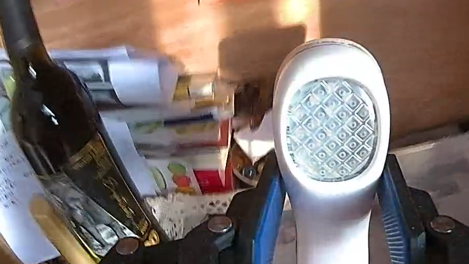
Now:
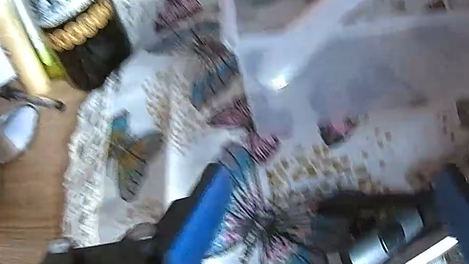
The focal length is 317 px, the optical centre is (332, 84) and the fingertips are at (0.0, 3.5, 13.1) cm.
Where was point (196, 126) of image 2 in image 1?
out of view
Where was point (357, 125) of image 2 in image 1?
out of view
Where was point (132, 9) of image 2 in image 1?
[176, 221]
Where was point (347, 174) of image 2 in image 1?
out of view
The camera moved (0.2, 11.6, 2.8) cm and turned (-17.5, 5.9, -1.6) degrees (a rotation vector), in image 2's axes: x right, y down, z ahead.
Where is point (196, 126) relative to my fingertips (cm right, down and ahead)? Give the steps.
In image 1: out of view, so can't triangulate
Estimated depth ≈ 18.3 cm
Right of the camera ≈ -8.4 cm
Down from the camera ≈ 2.6 cm
From the fingertips = (right, down, depth) - fingertips = (-8.4, 2.6, 18.3) - (0.0, 3.5, 13.1) = (-8.4, -0.9, 5.2) cm
Between the fingers? no
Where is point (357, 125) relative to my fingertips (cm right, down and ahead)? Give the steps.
In image 1: out of view, so can't triangulate
Estimated depth ≈ 18.9 cm
Right of the camera = (x - centre x) * depth / focal length = (357 - 332) * 18.9 / 317 = 1.5 cm
Down from the camera = (y - centre y) * depth / focal length = (125 - 84) * 18.9 / 317 = 2.4 cm
From the fingertips = (right, down, depth) - fingertips = (1.5, 2.4, 18.9) - (0.0, 3.5, 13.1) = (1.5, -1.1, 5.8) cm
Between the fingers? no
